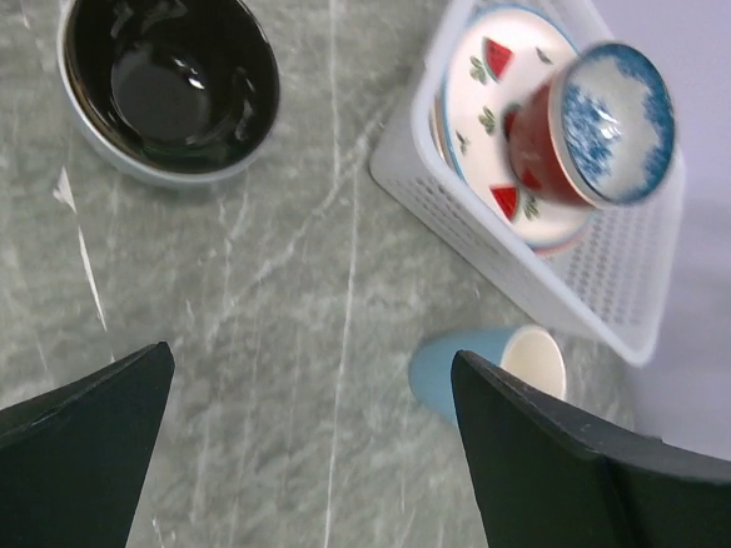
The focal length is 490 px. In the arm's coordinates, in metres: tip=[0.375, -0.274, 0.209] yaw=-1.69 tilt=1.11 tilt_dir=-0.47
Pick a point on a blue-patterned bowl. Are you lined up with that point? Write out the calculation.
Blue-patterned bowl: pixel (615, 147)
Spot straight below the gripper: (146, 356)
Error right in the image ≈ 0.335 m
Error up in the image ≈ 0.180 m
Image right, in the arm's axes = (cos(yaw), sin(yaw)) = (cos(-1.69), sin(-1.69)) = (-0.119, -0.993)
Image up, in the arm's axes = (-sin(yaw), cos(yaw)) = (0.993, -0.119)
Move = error right * image right + error up * image up = 0.335 * (-0.119, -0.993) + 0.180 * (0.993, -0.119) = (0.139, -0.354) m
Target = tip + move = (0.375, -0.274) + (0.139, -0.354) = (0.514, -0.628) m
Length of the move = sqrt(0.139^2 + (-0.354)^2) = 0.380 m
Lined up (within 0.02 m)? 0.380 >= 0.02, so no
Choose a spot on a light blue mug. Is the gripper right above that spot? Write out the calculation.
Light blue mug: pixel (526, 352)
Spot straight below the gripper: (146, 356)
Error right in the image ≈ 0.273 m
Error up in the image ≈ 0.009 m
Image right, in the arm's axes = (cos(yaw), sin(yaw)) = (cos(-1.69), sin(-1.69)) = (-0.119, -0.993)
Image up, in the arm's axes = (-sin(yaw), cos(yaw)) = (0.993, -0.119)
Move = error right * image right + error up * image up = 0.273 * (-0.119, -0.993) + 0.009 * (0.993, -0.119) = (-0.024, -0.272) m
Target = tip + move = (0.375, -0.274) + (-0.024, -0.272) = (0.351, -0.546) m
Length of the move = sqrt((-0.024)^2 + (-0.272)^2) = 0.273 m
Lined up (within 0.02 m)? 0.273 >= 0.02, so no
